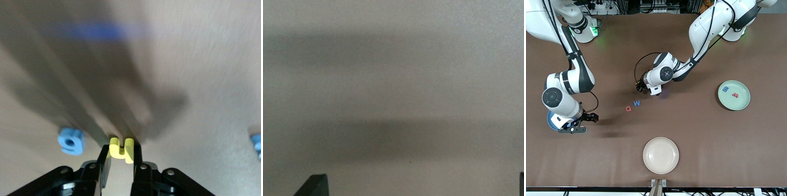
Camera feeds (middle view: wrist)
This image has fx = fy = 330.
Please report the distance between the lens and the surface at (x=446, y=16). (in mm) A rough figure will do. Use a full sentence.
The camera is separated from the surface at (x=446, y=16) by 259 millimeters.
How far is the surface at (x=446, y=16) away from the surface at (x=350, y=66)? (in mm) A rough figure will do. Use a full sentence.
A straight line from the surface at (x=446, y=16) to the surface at (x=350, y=66) would be 89 millimeters long.
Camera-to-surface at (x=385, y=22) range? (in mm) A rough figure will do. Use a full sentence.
From the lens, the surface at (x=385, y=22) is about 266 millimeters away.
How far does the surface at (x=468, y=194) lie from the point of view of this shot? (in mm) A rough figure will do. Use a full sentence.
The distance between the lens and the surface at (x=468, y=194) is 285 millimeters.
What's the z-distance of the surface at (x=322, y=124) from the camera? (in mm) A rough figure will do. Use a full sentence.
From where the picture was taken, the surface at (x=322, y=124) is about 288 millimeters away.
